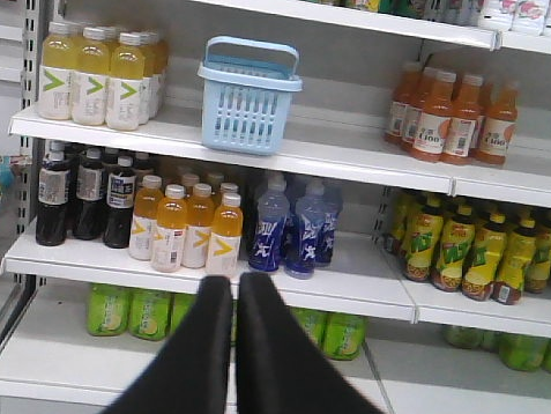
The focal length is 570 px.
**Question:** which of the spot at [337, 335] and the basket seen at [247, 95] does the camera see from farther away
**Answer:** The spot at [337, 335].

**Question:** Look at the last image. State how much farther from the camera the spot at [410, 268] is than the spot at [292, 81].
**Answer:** 28 cm.

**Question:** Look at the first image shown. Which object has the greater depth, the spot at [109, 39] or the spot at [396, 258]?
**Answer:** The spot at [396, 258].

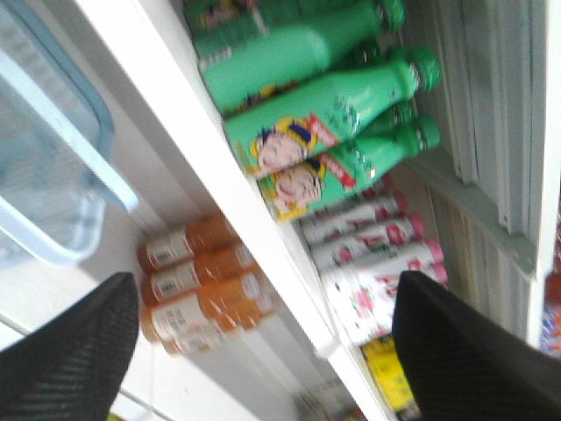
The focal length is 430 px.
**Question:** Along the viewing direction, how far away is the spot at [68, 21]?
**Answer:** 62 cm.

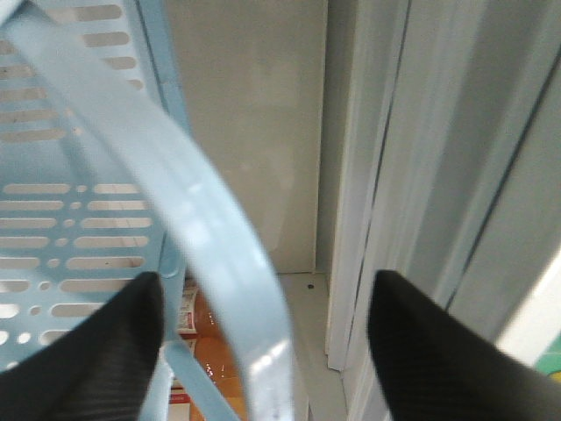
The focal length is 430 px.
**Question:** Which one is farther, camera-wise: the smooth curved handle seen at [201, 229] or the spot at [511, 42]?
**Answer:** The spot at [511, 42].

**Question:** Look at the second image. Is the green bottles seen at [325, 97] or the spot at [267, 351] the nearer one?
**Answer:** The green bottles seen at [325, 97].

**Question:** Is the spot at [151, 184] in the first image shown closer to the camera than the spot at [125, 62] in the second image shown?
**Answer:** No.

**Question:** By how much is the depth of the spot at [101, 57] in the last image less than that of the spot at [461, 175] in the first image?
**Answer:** 94 cm.

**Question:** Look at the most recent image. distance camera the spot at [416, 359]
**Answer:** 9 cm.

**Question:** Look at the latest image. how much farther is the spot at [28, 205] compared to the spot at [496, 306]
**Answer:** 18 cm.

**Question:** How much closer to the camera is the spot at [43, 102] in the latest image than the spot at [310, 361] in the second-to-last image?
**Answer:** 104 cm.

